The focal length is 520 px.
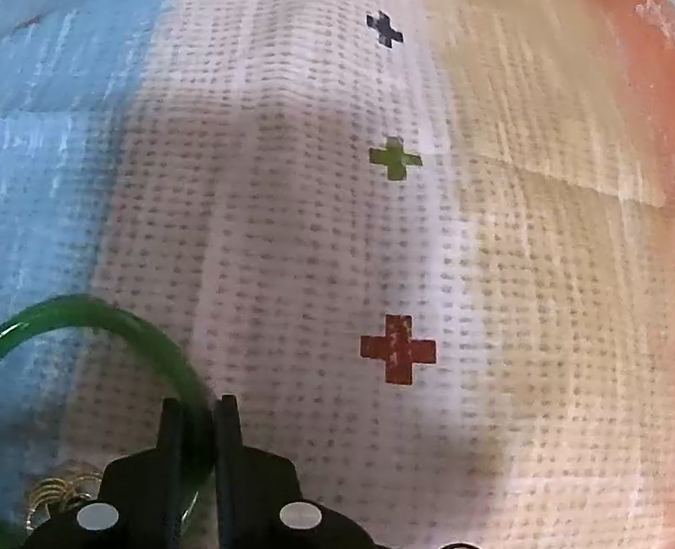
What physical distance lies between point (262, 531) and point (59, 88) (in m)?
0.151

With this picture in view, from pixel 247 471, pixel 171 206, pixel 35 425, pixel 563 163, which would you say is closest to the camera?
pixel 247 471

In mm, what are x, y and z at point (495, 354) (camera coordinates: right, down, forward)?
(44, 21, 136)

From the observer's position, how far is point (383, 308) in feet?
0.448

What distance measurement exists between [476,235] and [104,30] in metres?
0.146

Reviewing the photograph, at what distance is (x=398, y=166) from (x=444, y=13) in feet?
0.278

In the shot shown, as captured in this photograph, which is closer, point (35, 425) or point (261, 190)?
point (35, 425)

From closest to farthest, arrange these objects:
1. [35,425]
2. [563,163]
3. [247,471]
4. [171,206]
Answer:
[247,471] < [35,425] < [171,206] < [563,163]

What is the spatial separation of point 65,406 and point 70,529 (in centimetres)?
5.7

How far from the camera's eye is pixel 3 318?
0.392 feet

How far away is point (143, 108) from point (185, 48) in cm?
3.0

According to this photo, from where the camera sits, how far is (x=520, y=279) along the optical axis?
14.6 cm

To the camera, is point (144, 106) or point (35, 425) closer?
point (35, 425)

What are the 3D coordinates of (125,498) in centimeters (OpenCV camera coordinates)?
(-3.5, 3.9, 7.8)

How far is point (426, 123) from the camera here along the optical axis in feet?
0.536

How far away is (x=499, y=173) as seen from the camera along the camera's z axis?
16.0 cm

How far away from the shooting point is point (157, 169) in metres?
0.142

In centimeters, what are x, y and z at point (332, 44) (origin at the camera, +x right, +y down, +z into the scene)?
(0.2, -7.9, 17.0)

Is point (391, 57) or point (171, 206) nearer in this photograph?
point (171, 206)

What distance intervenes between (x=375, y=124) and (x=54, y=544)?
142 millimetres

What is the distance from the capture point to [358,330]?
133 mm

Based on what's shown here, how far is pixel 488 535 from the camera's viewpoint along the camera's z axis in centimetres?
11.7

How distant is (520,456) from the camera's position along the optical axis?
0.126 meters
